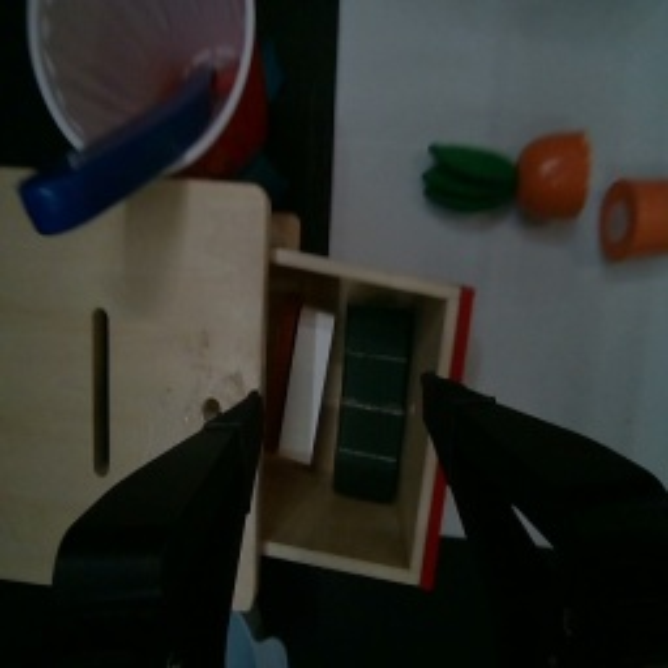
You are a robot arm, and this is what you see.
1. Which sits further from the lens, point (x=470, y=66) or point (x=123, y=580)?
point (x=470, y=66)
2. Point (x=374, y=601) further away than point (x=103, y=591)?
Yes
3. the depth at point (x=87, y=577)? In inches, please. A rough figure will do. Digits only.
3
